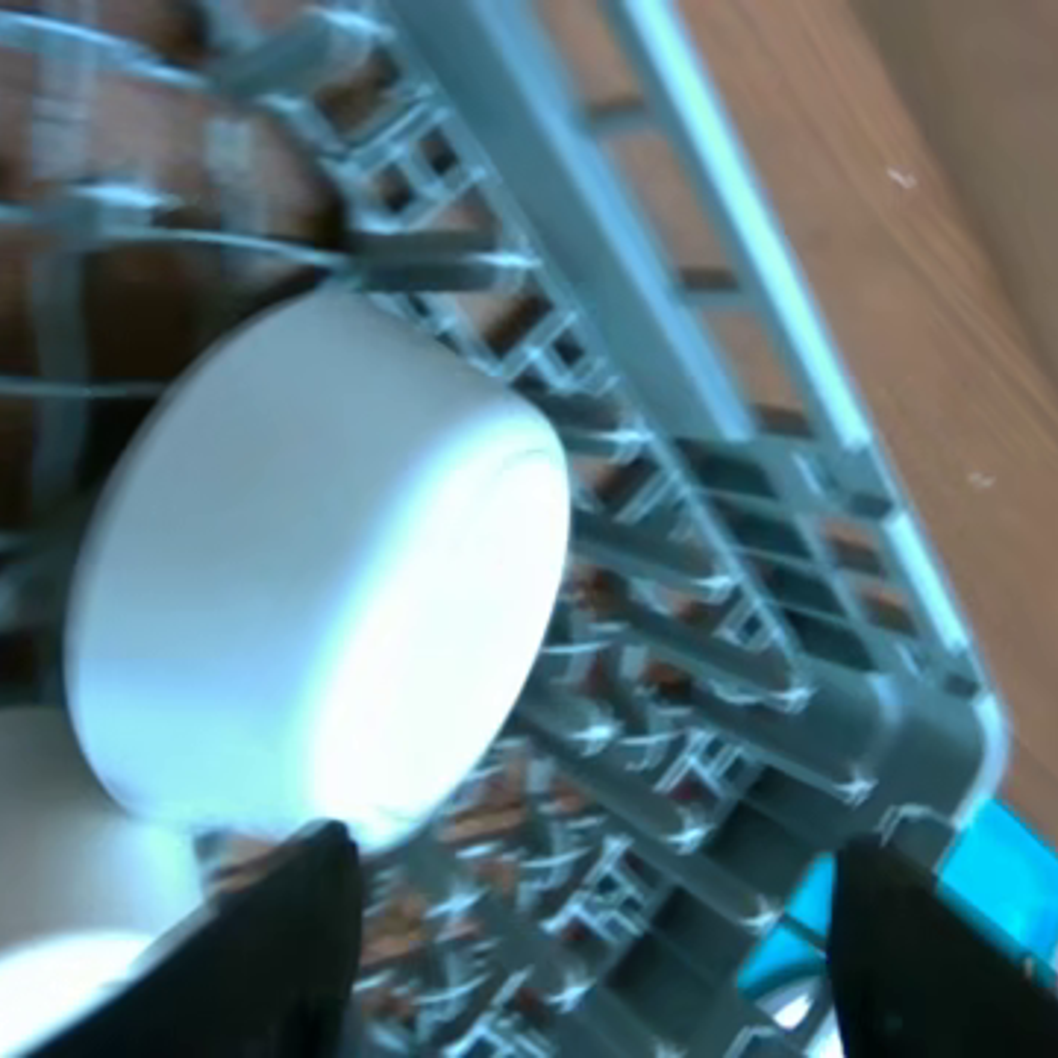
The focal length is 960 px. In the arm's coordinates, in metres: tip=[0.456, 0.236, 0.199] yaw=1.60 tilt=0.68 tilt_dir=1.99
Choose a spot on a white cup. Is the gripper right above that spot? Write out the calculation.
White cup: pixel (318, 571)
Spot straight below the gripper: (278, 632)
Offset right in the image ≈ 0.007 m
Offset up in the image ≈ 0.010 m
Image right, in the arm's axes = (cos(yaw), sin(yaw)) = (cos(1.60), sin(1.60)) = (-0.029, 1.000)
Image up, in the arm's axes = (-sin(yaw), cos(yaw)) = (-1.000, -0.029)
Move = offset right × image right + offset up × image up = 0.007 × (-0.029, 1.000) + 0.010 × (-1.000, -0.029) = (-0.010, 0.007) m
Goal = tip + move = (0.456, 0.236) + (-0.010, 0.007) = (0.446, 0.243) m
Length of the move = √((-0.010)² + 0.007²) = 0.012 m
Lined up (within 0.02 m)? 0.012 < 0.02, so yes
